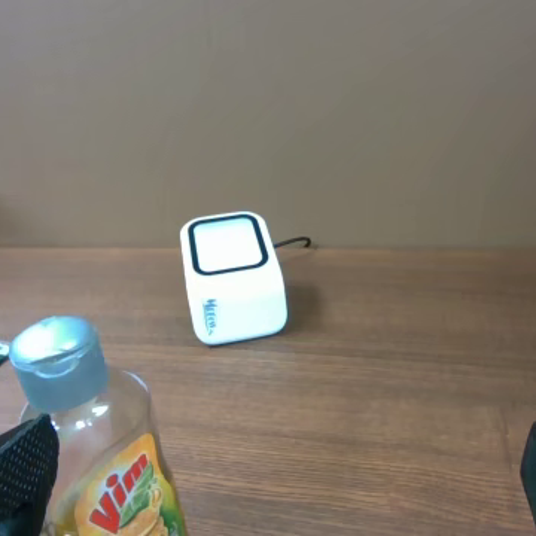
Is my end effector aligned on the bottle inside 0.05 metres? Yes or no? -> no
